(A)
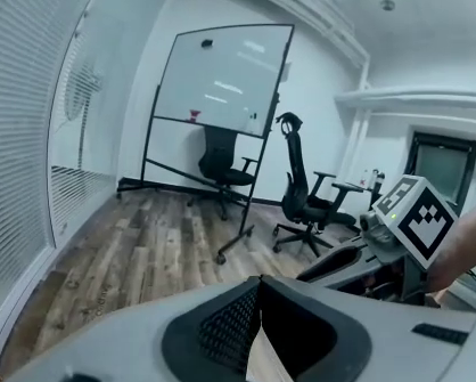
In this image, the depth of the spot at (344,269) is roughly 15.9 cm.
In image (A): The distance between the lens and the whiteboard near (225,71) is 118.1 cm.
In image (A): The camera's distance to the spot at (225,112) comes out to 121.8 cm.
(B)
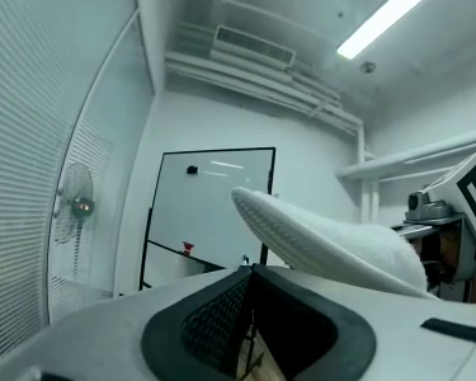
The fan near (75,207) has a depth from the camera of 87.6 cm.
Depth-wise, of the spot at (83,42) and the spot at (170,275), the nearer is the spot at (83,42).
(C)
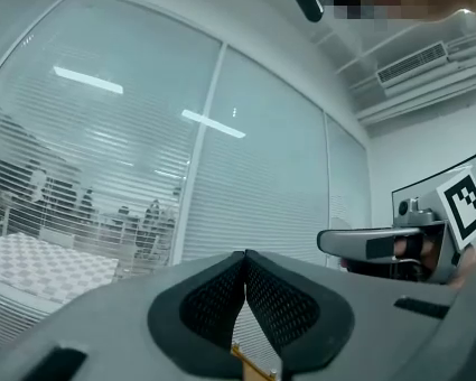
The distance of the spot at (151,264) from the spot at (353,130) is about 228.5 cm.
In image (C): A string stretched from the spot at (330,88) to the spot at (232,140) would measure 153.9 cm.
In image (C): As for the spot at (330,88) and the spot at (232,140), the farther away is the spot at (330,88).
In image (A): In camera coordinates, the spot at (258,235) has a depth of 154.8 cm.
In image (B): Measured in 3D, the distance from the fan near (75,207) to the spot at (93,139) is 39.6 cm.
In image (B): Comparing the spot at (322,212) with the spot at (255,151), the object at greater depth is the spot at (322,212).
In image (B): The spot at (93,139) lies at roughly 93.1 cm from the camera.
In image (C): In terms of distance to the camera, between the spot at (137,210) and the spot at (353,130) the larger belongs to the spot at (353,130).
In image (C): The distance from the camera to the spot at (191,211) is 71.1 cm.
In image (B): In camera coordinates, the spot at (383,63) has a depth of 178.3 cm.
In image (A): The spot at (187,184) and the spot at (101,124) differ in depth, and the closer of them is the spot at (101,124).
